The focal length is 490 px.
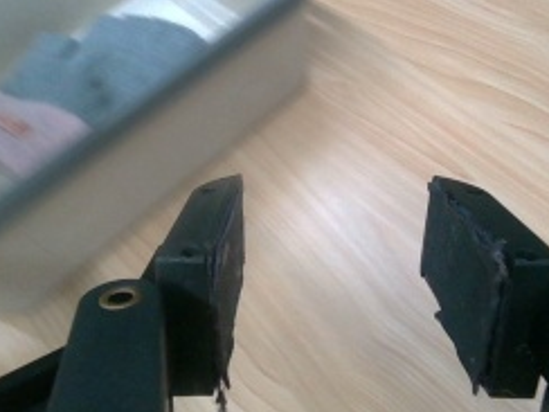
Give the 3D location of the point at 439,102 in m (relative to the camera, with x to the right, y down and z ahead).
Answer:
(0.105, -0.065, 0.304)

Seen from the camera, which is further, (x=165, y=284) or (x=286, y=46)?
(x=286, y=46)

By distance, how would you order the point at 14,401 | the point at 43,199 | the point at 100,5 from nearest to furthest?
the point at 14,401
the point at 43,199
the point at 100,5

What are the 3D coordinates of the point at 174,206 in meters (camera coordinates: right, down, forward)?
(-0.059, 0.000, 0.292)

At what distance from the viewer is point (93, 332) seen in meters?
0.063

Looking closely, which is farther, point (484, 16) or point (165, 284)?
point (484, 16)

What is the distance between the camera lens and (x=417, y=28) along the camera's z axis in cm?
33.8

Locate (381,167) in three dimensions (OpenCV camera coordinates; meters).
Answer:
(0.063, -0.023, 0.287)

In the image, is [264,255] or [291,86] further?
[291,86]

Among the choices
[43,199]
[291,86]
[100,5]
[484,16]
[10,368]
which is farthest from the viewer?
[100,5]

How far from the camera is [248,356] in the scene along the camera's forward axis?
0.802 feet

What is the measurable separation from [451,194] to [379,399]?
0.161 meters

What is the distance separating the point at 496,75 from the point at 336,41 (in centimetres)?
10.9

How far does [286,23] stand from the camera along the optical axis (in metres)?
0.260

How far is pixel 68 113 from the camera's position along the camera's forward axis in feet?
0.950

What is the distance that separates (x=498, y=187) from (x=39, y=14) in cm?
33.1

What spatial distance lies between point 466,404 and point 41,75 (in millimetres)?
314

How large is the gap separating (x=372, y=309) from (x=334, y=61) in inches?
6.83

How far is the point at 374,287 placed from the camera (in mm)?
253

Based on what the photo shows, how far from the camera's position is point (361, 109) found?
31.0 cm

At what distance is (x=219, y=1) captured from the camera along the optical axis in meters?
0.367

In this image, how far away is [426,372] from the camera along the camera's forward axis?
0.752 ft

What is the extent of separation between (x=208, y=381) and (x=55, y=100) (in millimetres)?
271
